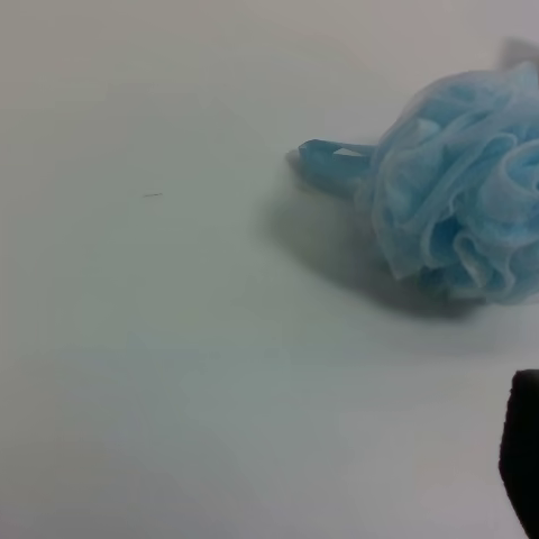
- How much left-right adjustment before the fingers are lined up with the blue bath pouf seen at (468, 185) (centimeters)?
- 13 centimeters right
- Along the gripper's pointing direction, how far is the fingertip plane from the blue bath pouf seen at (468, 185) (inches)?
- 9 inches
